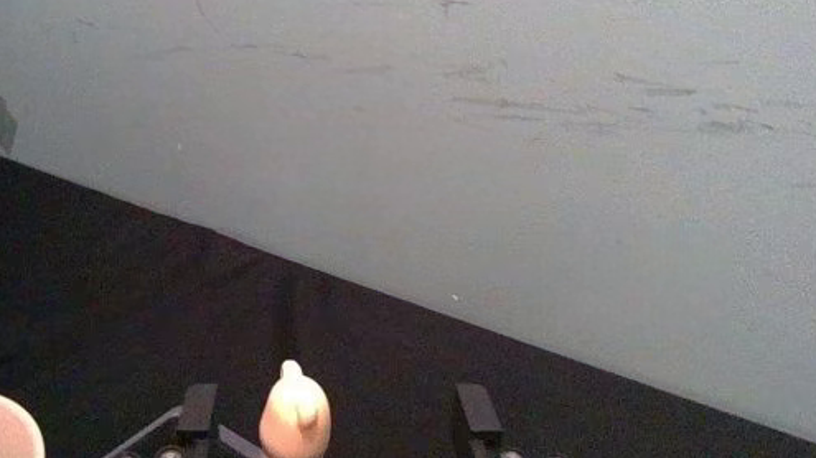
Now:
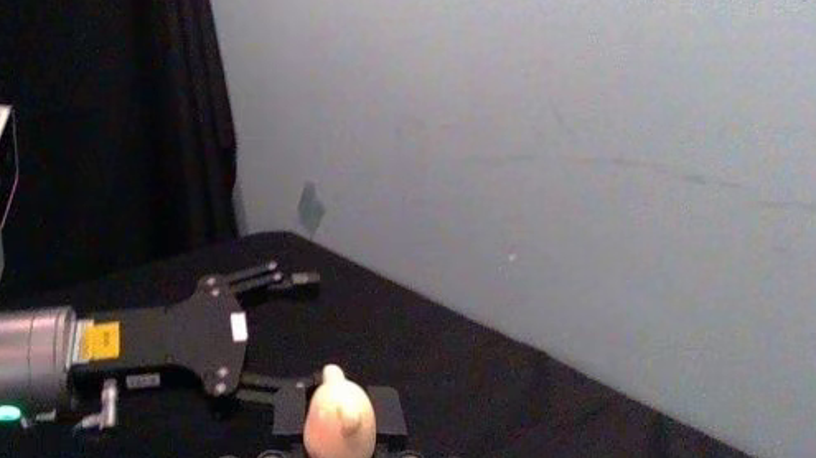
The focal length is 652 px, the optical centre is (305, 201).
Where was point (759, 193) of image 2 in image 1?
[340, 62]
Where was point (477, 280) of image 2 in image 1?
[155, 173]
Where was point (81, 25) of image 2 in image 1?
out of view
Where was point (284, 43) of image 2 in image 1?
out of view
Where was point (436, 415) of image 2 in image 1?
[102, 289]
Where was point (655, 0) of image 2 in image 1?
out of view
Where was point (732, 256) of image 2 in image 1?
[329, 118]
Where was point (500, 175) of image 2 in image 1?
[161, 68]
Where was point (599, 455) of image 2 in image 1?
[237, 298]
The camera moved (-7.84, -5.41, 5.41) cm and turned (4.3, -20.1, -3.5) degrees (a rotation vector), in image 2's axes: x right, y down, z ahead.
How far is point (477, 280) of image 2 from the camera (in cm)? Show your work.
Match in image 1: (155, 173)
Lens distortion: small
With the camera's turn undone = (155, 173) rotated by (-4.3, 20.1, 3.5) degrees = (387, 221)
Parallax in x = 387 - 477 = -90 px
Pixels from centre = 387 - 305 = 82 px
Depth = (focal length * move right - pixels from centre * move ahead) / parallax = (652 * (-7.84) - 82 * 5.41) / (-90) = (-5111.68 - 443.62) / (-90) = -5555.3 / (-90) = 61.7 cm
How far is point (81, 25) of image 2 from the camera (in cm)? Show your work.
Match in image 1: out of view, so can't triangulate
Estimated depth ≈ 89.3 cm
